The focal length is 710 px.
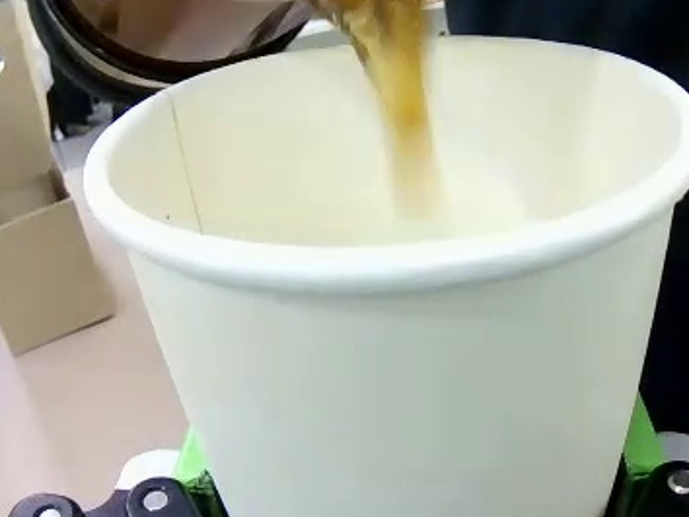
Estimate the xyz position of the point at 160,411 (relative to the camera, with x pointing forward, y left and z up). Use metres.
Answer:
(0.385, 0.103, -0.086)

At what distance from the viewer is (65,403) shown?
1.317ft

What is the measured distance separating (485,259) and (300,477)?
0.037 metres

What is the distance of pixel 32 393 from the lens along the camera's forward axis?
413mm

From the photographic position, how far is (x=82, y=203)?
709 millimetres

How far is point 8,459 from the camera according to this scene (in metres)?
0.357

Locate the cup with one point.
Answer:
(409, 344)

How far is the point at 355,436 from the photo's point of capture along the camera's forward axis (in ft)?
0.241

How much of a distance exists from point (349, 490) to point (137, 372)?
1.212 feet

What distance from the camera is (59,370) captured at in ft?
1.422

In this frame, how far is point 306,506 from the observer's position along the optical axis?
8.4cm

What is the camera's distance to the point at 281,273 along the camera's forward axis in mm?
62

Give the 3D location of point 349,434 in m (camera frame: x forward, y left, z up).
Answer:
(0.073, 0.000, -0.019)

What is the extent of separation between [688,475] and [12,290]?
1.450ft

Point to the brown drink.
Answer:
(399, 102)
